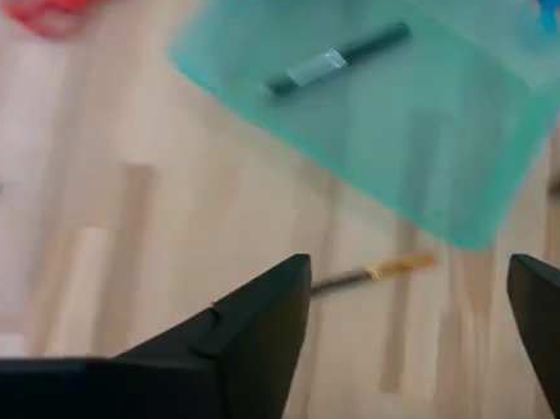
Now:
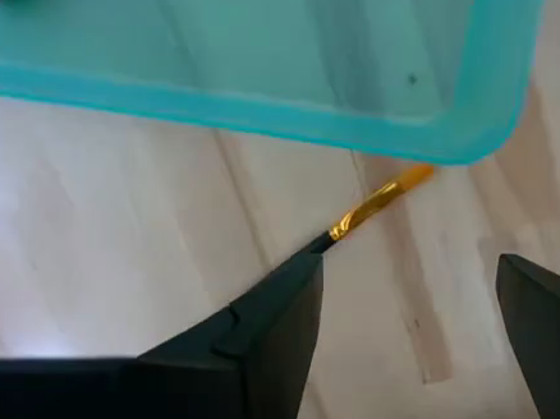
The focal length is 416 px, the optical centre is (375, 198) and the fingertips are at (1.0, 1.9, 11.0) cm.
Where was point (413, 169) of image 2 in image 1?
[422, 257]
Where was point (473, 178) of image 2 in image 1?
[450, 275]
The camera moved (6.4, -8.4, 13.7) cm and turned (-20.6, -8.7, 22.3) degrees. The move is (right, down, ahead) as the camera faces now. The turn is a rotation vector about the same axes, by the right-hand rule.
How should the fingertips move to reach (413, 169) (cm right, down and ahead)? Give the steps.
In image 1: (422, 257)
Lens distortion: small
With the camera's turn undone = (422, 257) rotated by (20.6, 8.7, -22.3) degrees = (479, 72)
Disparity in y = 72 - 169 = -97 px
Pixels from centre = 72 - 198 = -126 px
Depth = (focal length * move down - pixels from centre * move ahead) / disparity = (416 * (-8.4) - (-126) * 13.7) / (-97) = (-3494.4 - (-1726.2)) / (-97) = -1768.2 / (-97) = 18.2 cm
Right of the camera = (x - centre x) * depth / focal length = (413 - 375) * 18.2 / 416 = 1.7 cm
Down from the camera = (y - centre y) * depth / focal length = (169 - 198) * 18.2 / 416 = -1.3 cm
From the fingertips = (right, down, depth) - fingertips = (1.7, -1.3, 18.2) - (1.0, 1.9, 11.0) = (0.7, -3.2, 7.2) cm
Between the fingers? no
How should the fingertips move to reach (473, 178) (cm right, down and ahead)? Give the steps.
In image 1: (450, 275)
Lens distortion: small
With the camera's turn undone = (450, 275) rotated by (20.6, 8.7, -22.3) degrees = (513, 78)
Disparity in y = 78 - 178 = -100 px
Pixels from centre = 78 - 198 = -120 px
Depth = (focal length * move down - pixels from centre * move ahead) / disparity = (416 * (-8.4) - (-120) * 13.7) / (-100) = (-3494.4 - (-1644)) / (-100) = -1850.4 / (-100) = 18.5 cm
Right of the camera = (x - centre x) * depth / focal length = (473 - 375) * 18.5 / 416 = 4.4 cm
Down from the camera = (y - centre y) * depth / focal length = (178 - 198) * 18.5 / 416 = -0.9 cm
From the fingertips = (right, down, depth) - fingertips = (4.4, -0.9, 18.5) - (1.0, 1.9, 11.0) = (3.4, -2.8, 7.5) cm
Between the fingers? no
